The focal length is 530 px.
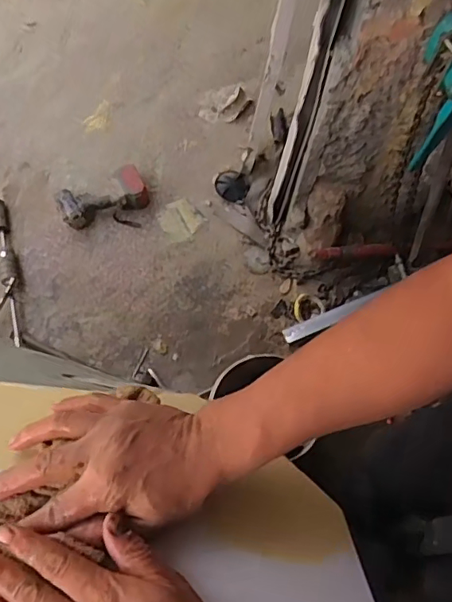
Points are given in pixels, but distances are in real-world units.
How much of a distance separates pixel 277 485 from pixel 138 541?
0.517 ft

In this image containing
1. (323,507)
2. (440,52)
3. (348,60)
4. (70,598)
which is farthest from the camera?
(348,60)

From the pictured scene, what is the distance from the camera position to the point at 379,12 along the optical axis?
100.1 cm

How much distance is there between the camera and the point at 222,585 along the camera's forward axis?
49.2 cm

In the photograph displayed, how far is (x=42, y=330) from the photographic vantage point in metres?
1.504

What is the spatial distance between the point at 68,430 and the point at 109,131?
1554mm

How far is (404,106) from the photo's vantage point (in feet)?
3.926

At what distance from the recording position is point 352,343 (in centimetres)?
41.0

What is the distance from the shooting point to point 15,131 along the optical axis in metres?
1.753

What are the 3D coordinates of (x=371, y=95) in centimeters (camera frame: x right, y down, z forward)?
(31.1, -43.8, 115.2)

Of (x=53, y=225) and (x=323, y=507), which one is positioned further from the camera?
(x=53, y=225)

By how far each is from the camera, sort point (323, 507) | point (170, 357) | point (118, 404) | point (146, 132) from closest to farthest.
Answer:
point (118, 404)
point (323, 507)
point (170, 357)
point (146, 132)

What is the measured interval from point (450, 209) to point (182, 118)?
3.073 ft

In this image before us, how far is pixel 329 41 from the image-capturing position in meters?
1.079

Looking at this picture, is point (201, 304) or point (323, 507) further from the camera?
point (201, 304)

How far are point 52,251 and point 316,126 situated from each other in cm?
84.4

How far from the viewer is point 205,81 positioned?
1.955 m

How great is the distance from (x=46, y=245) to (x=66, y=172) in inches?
10.15

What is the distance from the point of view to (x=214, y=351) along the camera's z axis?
1511mm

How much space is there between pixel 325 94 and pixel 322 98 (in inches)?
0.82

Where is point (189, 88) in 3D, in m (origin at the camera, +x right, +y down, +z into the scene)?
(-0.127, -0.753, 1.945)

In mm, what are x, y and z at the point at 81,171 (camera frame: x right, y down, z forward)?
(-446, -400, 1699)

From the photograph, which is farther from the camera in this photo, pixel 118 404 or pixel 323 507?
pixel 323 507
